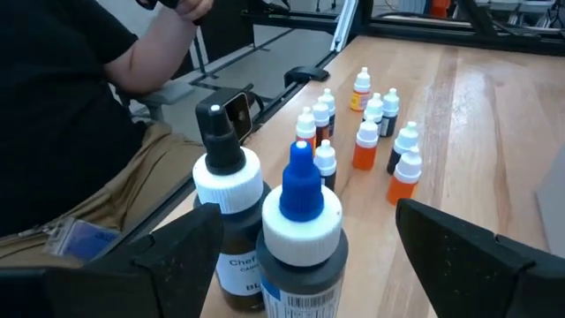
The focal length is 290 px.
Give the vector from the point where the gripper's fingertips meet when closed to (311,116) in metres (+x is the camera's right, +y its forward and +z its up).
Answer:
(0.013, 0.140, 0.057)

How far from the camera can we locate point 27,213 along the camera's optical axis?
1.415 ft

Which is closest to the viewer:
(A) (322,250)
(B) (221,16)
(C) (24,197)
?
(A) (322,250)

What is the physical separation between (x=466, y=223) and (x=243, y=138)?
0.728 feet

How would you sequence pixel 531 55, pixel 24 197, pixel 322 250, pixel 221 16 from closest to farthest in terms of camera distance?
pixel 322 250 < pixel 24 197 < pixel 531 55 < pixel 221 16

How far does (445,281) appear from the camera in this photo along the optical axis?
80mm

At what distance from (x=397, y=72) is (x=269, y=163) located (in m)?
0.272

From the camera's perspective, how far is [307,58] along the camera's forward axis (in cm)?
261.4

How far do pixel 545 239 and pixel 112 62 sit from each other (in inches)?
29.86

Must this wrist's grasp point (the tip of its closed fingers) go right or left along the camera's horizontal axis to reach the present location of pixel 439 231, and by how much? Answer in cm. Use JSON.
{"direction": "right", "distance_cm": 3.4}

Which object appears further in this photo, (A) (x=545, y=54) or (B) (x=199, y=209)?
(A) (x=545, y=54)

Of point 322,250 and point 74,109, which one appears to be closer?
point 322,250

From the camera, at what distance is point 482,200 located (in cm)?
22.0

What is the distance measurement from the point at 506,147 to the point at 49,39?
2.064 feet

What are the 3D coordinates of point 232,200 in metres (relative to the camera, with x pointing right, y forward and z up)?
(-0.019, 0.109, -0.015)

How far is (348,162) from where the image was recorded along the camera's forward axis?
0.261m

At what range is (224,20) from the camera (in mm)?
2553

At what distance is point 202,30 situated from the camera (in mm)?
2391

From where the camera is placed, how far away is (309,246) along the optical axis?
0.088 meters

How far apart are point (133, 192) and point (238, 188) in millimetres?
510

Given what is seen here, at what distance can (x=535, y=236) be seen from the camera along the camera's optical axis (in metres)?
0.194

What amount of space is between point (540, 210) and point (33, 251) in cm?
61.8

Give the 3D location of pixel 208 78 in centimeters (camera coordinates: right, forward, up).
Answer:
(-62.3, 237.9, 68.2)

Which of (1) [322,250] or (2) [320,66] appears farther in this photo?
(2) [320,66]

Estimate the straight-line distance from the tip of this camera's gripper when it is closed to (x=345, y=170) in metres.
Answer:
0.152

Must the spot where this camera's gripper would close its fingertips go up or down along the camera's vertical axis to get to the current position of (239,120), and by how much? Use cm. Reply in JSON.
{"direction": "up", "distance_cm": 5.6}

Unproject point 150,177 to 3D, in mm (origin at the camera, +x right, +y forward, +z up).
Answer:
(-257, 551, -33)
